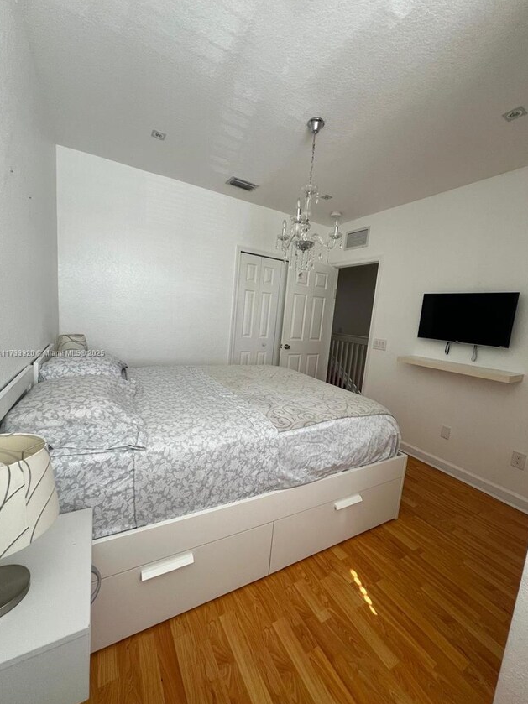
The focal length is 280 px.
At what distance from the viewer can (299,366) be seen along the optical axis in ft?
13.1

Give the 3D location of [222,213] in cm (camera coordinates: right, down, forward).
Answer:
(-48, -161, 324)

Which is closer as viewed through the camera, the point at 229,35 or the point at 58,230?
the point at 229,35

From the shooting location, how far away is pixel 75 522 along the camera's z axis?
38.0 inches

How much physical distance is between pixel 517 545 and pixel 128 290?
3761mm

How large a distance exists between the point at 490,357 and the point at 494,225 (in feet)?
3.70

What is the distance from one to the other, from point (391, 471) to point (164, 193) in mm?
3270

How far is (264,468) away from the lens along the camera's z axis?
1387 millimetres

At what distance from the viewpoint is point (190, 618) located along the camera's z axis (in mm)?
1270

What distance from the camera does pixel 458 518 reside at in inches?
81.3

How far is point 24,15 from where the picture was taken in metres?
1.35

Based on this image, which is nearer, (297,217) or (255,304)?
(297,217)

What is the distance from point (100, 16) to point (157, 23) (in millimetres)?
266

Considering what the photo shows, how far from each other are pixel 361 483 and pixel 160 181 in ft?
10.7

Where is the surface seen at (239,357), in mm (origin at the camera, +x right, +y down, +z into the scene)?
(-317, 64, 3614)

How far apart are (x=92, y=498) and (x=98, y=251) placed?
2.45 metres

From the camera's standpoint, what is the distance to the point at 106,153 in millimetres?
2542

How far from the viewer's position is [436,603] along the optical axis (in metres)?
1.42

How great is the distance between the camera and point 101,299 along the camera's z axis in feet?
9.11

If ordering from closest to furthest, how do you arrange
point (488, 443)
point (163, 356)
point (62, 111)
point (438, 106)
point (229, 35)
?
point (229, 35) < point (438, 106) < point (62, 111) < point (488, 443) < point (163, 356)

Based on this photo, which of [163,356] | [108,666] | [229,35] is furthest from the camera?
[163,356]

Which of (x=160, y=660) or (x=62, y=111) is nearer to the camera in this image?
(x=160, y=660)

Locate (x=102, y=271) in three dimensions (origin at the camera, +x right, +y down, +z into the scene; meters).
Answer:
(-1.59, -0.79, 2.75)
